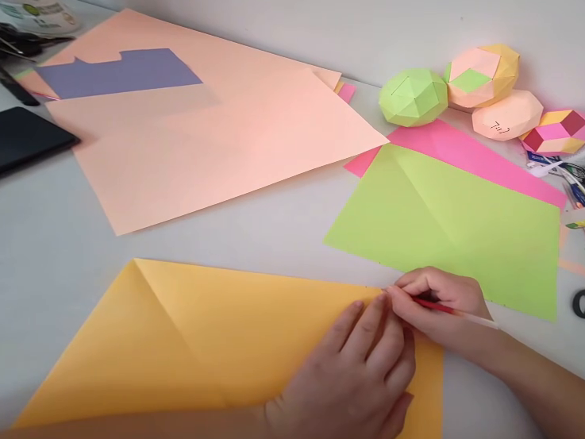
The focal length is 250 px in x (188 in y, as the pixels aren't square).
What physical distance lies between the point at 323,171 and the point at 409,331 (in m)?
0.246

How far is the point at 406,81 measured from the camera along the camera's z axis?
0.262 meters

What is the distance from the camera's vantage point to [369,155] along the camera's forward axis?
12.41 inches

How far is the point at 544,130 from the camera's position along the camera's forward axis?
0.274 meters

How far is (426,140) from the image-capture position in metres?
0.325

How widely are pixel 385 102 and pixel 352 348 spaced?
13.93 inches

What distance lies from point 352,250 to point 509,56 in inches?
13.72

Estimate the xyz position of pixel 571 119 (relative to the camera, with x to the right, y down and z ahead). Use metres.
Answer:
(0.384, -0.185, 0.248)

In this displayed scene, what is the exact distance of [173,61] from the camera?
0.355 metres

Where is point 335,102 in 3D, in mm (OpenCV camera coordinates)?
(54, -208, 320)

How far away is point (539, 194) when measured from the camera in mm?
296

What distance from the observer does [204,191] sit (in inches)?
11.32

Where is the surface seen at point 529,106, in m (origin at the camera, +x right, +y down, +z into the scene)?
(0.313, -0.203, 0.254)

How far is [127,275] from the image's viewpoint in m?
0.272

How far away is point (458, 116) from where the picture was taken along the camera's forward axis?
34.4cm

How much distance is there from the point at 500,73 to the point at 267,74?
0.302m

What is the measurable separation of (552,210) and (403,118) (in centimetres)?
28.3

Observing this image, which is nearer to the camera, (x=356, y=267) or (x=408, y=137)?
(x=356, y=267)

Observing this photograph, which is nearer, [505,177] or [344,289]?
[344,289]

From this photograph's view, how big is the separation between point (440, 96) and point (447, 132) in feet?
0.296

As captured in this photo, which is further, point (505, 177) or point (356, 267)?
point (505, 177)
